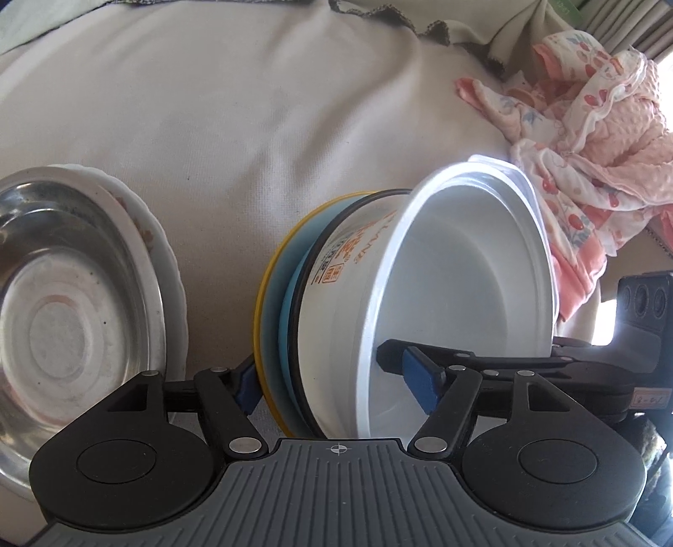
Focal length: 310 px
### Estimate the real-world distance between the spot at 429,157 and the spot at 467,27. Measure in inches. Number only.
14.7

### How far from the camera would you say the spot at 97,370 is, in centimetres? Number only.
13.9

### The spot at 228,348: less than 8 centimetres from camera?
No.

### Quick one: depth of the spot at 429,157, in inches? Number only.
11.3

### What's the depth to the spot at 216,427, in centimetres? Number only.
6.5

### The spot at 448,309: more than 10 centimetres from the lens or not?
Yes.

